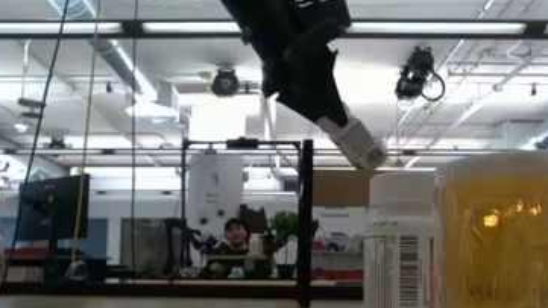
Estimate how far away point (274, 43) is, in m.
0.529
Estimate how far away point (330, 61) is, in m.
0.516
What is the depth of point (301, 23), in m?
0.529
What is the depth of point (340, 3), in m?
0.541
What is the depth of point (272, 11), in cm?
52.3
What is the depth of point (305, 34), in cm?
46.5
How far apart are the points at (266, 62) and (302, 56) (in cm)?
9.3
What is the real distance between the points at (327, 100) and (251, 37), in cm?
10.8
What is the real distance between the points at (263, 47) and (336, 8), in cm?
9.1
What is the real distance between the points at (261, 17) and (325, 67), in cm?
8.6
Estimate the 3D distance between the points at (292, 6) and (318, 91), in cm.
9.6
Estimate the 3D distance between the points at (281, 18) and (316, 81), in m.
0.075
